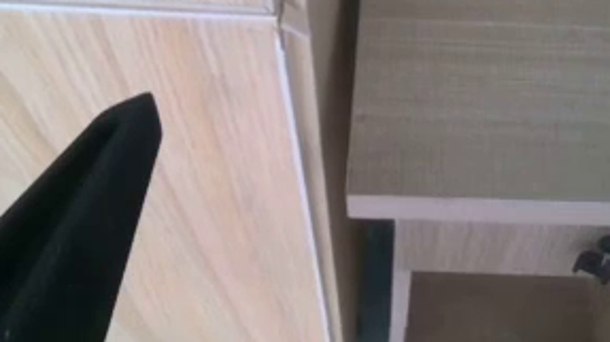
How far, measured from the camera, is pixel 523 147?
0.41 metres

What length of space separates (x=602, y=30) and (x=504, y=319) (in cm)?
59.2

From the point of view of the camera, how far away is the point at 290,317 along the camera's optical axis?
2.257 ft

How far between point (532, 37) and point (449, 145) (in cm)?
10.3

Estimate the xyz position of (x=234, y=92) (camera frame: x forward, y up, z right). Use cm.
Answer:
(37.4, 4.1, -3.7)

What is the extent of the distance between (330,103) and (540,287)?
0.65m

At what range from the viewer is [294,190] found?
0.46 meters

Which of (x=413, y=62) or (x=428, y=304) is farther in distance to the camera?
(x=428, y=304)

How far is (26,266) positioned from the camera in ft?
0.31

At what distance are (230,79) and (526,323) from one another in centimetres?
72.3

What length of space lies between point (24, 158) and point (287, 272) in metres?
0.22

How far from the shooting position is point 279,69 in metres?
0.35

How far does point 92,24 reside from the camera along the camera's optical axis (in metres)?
0.34

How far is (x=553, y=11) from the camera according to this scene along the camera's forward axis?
0.46 metres

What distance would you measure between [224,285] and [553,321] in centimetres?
52.8

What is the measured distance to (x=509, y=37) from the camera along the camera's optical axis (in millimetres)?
447

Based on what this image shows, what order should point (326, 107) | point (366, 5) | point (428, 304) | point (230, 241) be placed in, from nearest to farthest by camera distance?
1. point (326, 107)
2. point (366, 5)
3. point (230, 241)
4. point (428, 304)

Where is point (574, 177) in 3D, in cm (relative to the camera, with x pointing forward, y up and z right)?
(39.2, -0.4, 15.4)

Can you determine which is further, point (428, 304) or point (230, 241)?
point (428, 304)

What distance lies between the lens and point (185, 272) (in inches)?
24.19

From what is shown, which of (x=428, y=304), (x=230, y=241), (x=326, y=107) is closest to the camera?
(x=326, y=107)

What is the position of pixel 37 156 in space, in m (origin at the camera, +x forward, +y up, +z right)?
(0.463, 0.010, -0.170)
